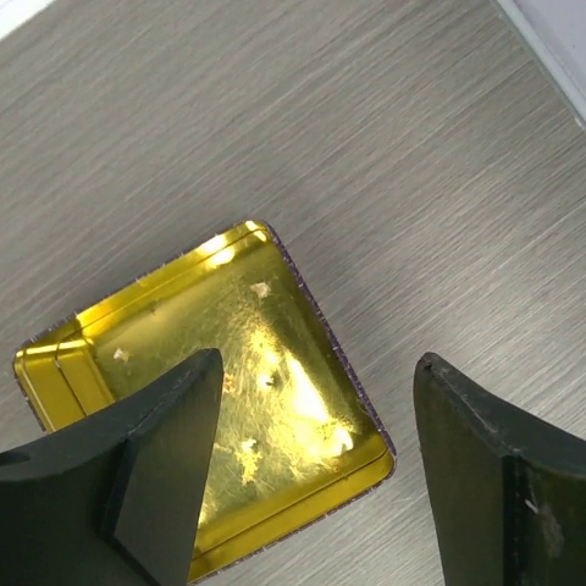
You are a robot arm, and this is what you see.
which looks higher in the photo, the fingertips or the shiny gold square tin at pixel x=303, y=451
The fingertips.
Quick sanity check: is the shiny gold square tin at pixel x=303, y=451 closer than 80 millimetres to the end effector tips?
No.
